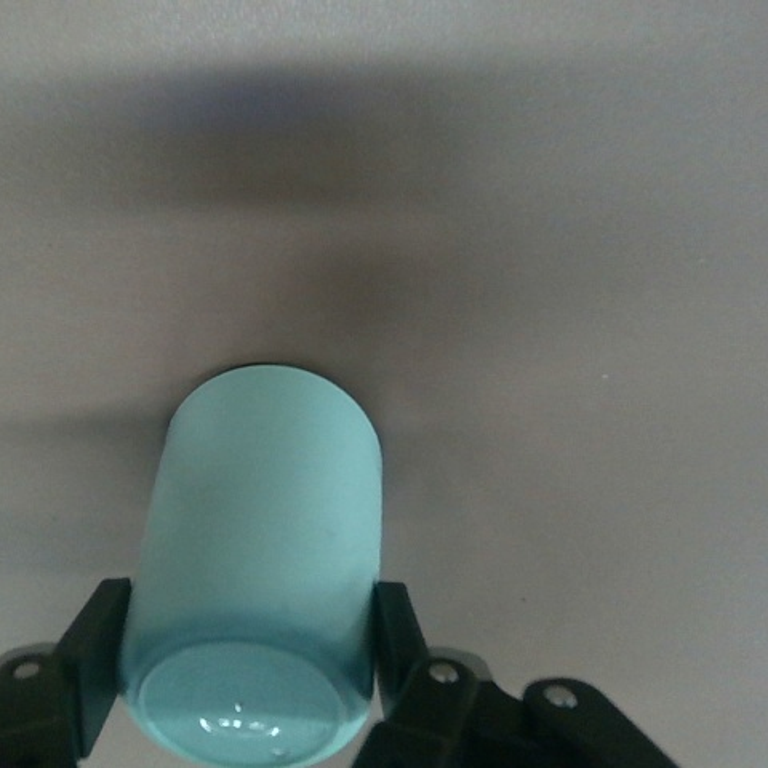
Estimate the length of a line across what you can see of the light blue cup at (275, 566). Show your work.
Actual size ≈ 5.6 cm
Edges: (141, 559), (378, 572)
Size in the image = √((378 − 141)² + (572 − 559)²) = 237 px
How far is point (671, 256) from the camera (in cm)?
16.4
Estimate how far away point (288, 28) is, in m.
0.142
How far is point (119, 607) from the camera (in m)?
0.143
